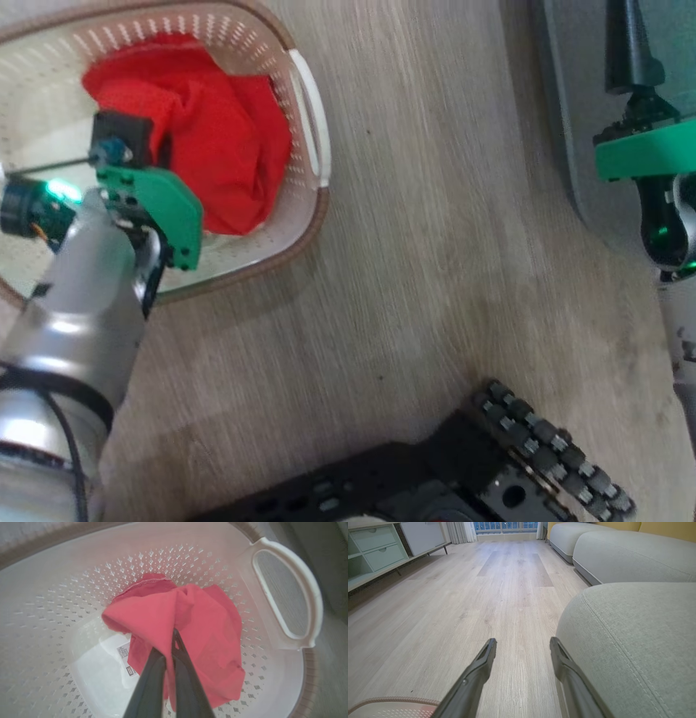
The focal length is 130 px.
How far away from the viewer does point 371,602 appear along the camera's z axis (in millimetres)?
1081

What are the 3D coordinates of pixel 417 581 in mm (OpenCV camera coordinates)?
(-1091, -400, 1384)

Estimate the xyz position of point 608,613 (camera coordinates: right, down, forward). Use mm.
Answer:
(164, -12, 253)

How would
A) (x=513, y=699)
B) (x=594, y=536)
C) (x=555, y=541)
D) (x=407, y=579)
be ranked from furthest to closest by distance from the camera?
(x=555, y=541) > (x=407, y=579) > (x=594, y=536) > (x=513, y=699)

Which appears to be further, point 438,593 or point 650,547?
point 438,593

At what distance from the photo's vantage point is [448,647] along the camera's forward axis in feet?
2.192

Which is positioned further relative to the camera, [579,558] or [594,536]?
[579,558]

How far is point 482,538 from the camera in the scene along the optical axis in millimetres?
3316

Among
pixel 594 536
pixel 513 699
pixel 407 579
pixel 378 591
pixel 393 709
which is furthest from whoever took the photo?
pixel 407 579

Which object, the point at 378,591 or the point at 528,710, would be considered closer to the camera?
the point at 528,710

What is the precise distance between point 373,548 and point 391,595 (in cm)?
40.0

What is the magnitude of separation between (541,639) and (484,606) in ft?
1.636

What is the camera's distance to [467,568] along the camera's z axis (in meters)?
1.674

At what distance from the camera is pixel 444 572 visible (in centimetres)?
159.7

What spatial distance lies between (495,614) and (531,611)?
23.6 centimetres

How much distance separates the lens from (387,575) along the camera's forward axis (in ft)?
5.232

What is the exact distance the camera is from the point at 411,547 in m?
1.470

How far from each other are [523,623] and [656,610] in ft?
2.004

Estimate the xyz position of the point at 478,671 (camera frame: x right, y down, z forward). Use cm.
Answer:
(-2.8, 3.4, 8.9)

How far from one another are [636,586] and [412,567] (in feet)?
7.887

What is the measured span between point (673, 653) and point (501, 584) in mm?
1209

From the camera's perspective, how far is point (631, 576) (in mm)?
667

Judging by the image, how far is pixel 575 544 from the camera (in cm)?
144.9
